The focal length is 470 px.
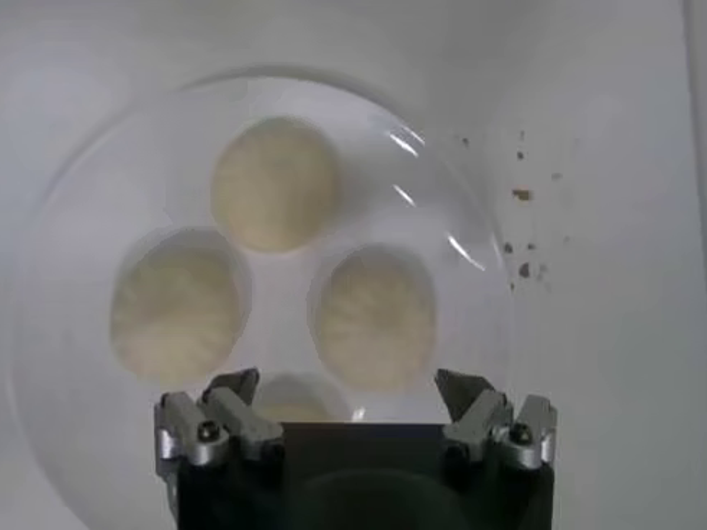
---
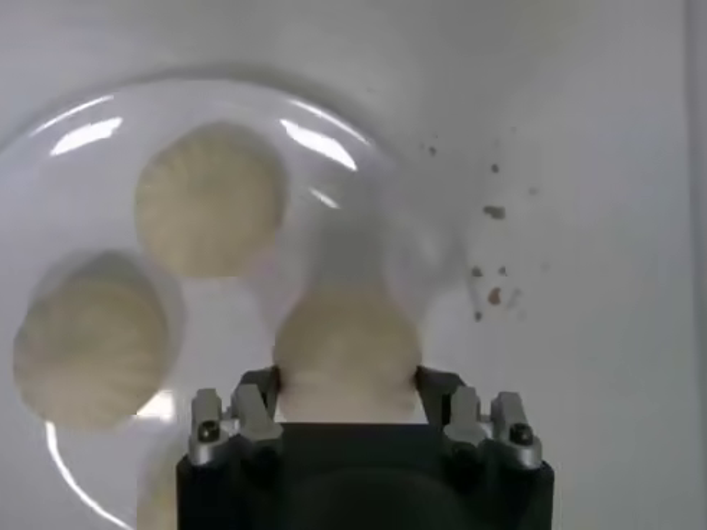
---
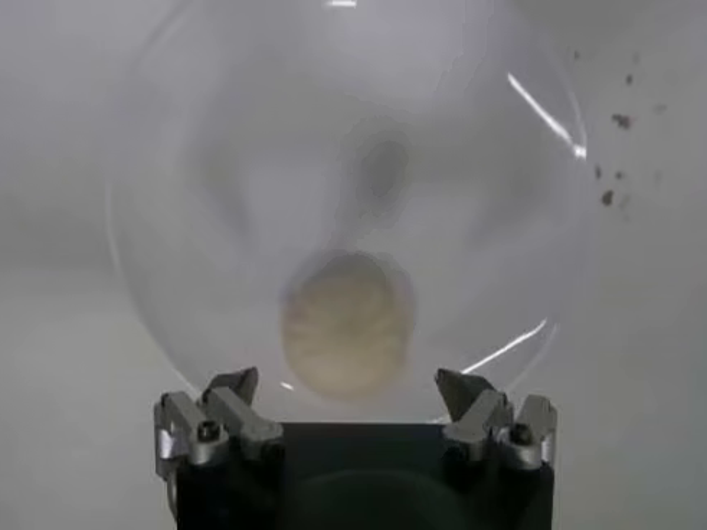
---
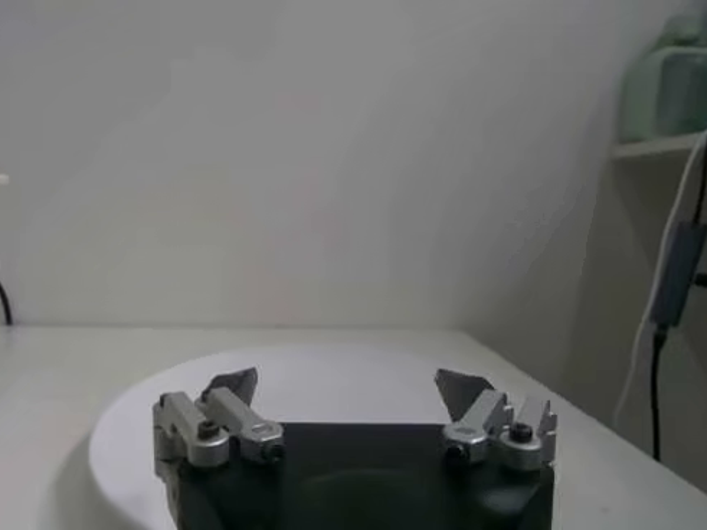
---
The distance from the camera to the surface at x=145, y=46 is 593 millimeters.
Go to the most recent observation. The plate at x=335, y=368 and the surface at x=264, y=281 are 249 millimeters apart.
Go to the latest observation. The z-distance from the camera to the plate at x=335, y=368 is 469 millimeters.
